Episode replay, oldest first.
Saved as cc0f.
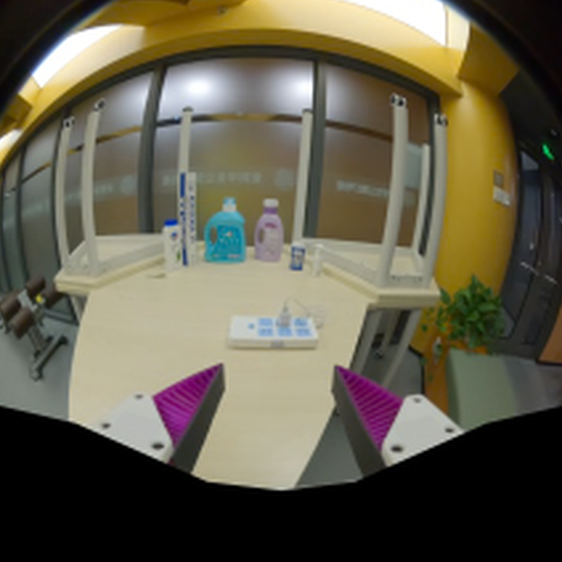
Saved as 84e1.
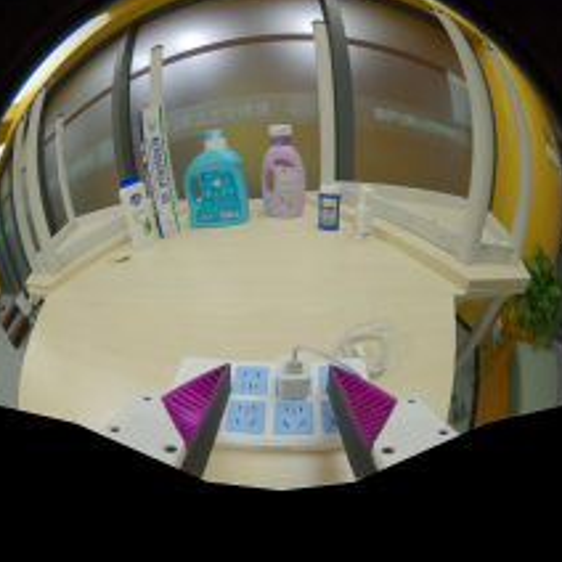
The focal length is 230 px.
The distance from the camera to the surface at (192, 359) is 23.7 cm.
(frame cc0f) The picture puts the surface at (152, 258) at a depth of 91.9 cm.
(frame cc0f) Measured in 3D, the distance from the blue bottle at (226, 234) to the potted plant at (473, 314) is 130.7 cm.
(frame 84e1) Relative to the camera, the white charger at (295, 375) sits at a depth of 18.2 cm.
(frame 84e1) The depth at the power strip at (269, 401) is 19.5 cm.
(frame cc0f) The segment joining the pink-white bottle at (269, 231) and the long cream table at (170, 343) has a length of 65.5 cm.
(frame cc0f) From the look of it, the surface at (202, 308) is 63.8 cm from the camera.
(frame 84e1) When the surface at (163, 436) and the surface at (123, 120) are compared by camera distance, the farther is the surface at (123, 120).
